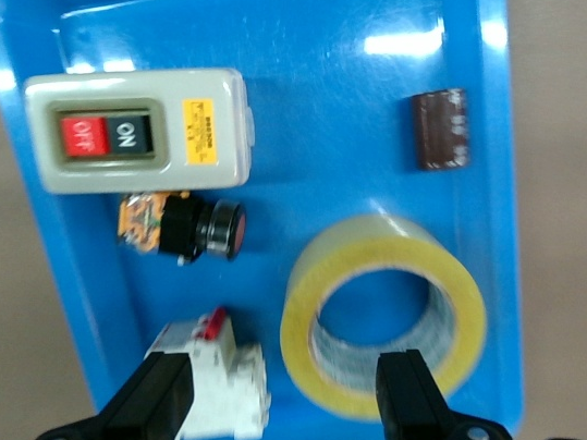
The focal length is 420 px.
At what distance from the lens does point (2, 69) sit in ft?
0.716

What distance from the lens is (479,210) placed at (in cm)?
23.9

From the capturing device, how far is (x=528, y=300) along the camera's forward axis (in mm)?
275

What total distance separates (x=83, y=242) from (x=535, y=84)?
280mm

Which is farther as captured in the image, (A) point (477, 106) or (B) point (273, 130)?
(B) point (273, 130)

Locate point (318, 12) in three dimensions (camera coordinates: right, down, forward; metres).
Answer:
(0.014, -0.116, 0.234)

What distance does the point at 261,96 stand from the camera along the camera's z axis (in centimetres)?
24.7

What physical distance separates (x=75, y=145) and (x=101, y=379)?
14.5 cm

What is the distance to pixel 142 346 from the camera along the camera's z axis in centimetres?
28.4

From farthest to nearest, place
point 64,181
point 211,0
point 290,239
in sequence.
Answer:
point 290,239 > point 211,0 > point 64,181

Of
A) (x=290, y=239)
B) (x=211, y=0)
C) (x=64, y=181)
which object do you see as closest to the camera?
(x=64, y=181)

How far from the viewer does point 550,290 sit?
0.893 ft

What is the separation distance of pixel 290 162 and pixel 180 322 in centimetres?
12.8

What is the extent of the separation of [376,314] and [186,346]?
12.2 centimetres

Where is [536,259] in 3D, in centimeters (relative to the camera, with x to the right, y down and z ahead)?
(15.8, 2.6, 26.7)

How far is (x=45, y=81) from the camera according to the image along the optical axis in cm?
19.8

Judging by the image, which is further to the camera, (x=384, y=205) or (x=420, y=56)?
(x=384, y=205)

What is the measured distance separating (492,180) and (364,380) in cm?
13.9

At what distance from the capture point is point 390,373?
0.414 feet

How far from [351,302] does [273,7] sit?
186 mm

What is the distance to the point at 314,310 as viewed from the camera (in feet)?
0.755

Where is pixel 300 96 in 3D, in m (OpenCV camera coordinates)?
(0.004, -0.072, 0.246)
